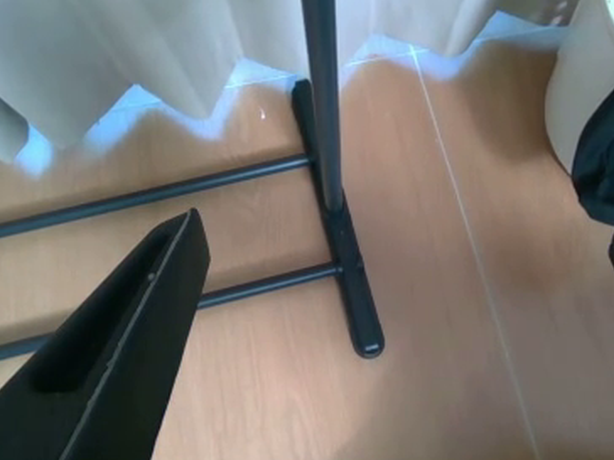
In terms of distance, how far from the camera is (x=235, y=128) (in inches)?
33.49

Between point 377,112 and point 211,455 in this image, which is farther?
point 377,112

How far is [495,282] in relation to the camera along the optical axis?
2.447 feet

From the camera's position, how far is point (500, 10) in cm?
82.5

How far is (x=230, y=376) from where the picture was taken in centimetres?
73.6

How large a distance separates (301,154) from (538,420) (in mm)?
490

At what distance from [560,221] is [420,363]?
0.953 ft

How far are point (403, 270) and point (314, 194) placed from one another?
0.17m

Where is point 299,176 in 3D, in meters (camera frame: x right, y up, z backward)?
(-0.008, 0.079, -0.814)

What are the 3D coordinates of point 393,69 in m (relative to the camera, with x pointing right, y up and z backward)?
(0.137, 0.250, -0.863)

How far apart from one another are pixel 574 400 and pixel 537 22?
56.7 centimetres

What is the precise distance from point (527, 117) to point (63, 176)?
69.1 cm

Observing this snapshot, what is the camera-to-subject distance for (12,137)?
77.1 centimetres

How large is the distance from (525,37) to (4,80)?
71.9 cm

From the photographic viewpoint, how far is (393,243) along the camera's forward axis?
77.4 centimetres

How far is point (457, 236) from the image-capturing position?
30.33 inches

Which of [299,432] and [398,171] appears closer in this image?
[299,432]

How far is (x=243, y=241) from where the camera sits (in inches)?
31.15

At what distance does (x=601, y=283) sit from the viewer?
734mm

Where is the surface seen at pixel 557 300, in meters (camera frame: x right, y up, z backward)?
(0.348, -0.098, -0.732)

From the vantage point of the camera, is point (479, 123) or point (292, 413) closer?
point (292, 413)
